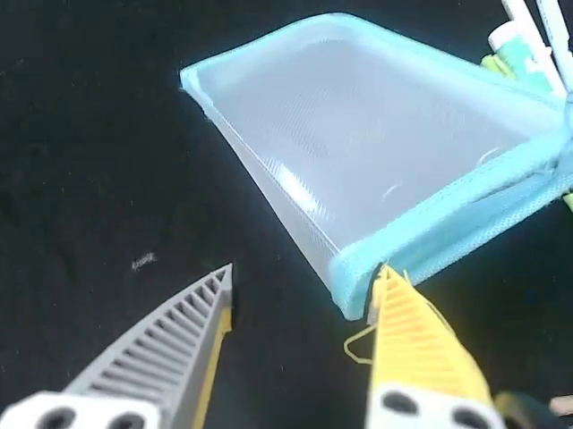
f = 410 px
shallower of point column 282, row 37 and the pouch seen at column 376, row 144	The pouch seen at column 376, row 144
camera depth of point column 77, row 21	32.3 centimeters
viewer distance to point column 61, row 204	29.3 centimeters
